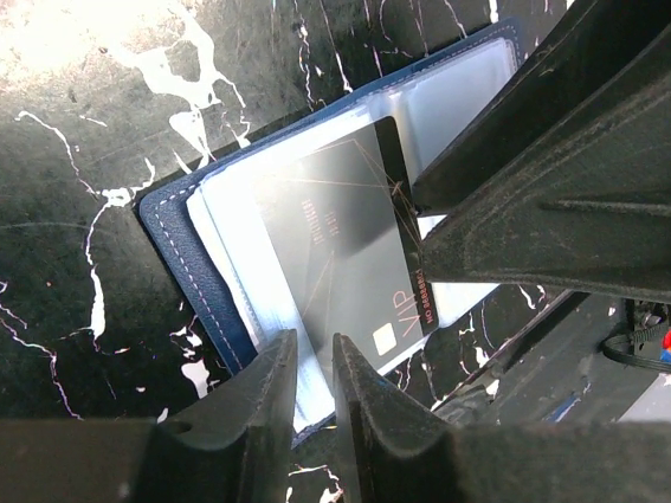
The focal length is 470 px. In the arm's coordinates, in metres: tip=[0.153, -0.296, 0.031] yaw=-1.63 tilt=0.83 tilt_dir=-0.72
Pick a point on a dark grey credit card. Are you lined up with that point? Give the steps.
Dark grey credit card: pixel (336, 212)
Where the gripper would land if lowered straight down: (304, 339)
Gap right in the picture ≈ 0.011 m
Gap up in the picture ≈ 0.041 m
Picture right, in the arm's axes = (cos(yaw), sin(yaw)) = (cos(-1.63), sin(-1.63)) = (-0.059, -0.998)
Picture up, in the arm's axes = (-sin(yaw), cos(yaw)) = (0.998, -0.059)
Move = gap right × picture right + gap up × picture up = 0.011 × (-0.059, -0.998) + 0.041 × (0.998, -0.059) = (0.040, -0.013) m
Goal = tip + move = (0.153, -0.296) + (0.040, -0.013) = (0.193, -0.309) m
Length of the move = √(0.040² + (-0.013)²) = 0.042 m
Lined up (within 0.02 m)? 0.042 ≥ 0.02, so no
